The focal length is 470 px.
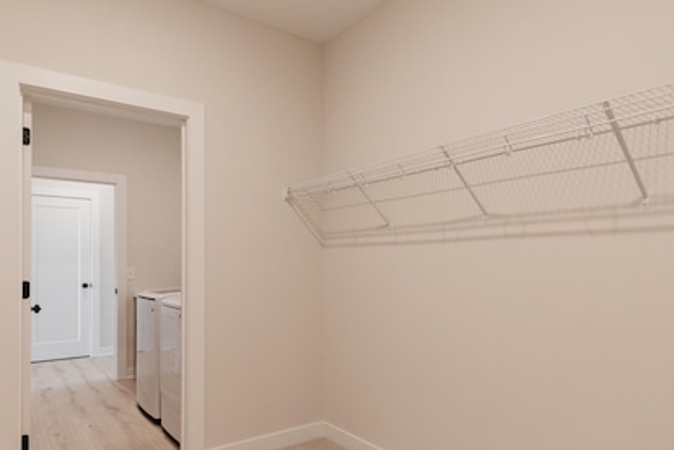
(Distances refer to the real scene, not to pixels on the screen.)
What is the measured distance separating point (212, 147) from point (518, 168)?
1708 mm

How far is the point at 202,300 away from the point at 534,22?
2.14m

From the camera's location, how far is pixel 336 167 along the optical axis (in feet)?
10.2

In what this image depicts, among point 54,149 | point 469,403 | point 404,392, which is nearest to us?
point 469,403

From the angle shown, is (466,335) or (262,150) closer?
(466,335)

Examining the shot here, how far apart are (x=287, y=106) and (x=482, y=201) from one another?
154 cm

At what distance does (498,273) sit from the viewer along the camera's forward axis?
79.2 inches

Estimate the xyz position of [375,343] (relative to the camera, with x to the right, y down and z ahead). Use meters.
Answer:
(0.23, 0.69, 2.71)

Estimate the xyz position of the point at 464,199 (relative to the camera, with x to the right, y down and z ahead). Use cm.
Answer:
(61, -12, 220)

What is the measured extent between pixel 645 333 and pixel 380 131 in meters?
1.73

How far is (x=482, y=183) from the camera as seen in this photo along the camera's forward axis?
2.11 m

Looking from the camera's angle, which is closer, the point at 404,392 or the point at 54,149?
the point at 404,392

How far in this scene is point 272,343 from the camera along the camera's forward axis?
2945 mm

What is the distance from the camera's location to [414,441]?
94.3 inches

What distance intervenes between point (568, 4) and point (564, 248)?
0.94m

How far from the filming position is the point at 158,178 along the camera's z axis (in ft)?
17.5

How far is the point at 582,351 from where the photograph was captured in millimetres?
1684

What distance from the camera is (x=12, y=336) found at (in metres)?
2.21

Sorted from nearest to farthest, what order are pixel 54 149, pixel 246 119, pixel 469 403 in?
pixel 469 403 < pixel 246 119 < pixel 54 149

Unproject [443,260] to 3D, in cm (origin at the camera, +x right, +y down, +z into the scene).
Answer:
(53, 18, 229)

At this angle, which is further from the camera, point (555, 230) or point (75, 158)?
point (75, 158)

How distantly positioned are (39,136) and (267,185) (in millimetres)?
2893

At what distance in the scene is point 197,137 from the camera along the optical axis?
2.76 meters
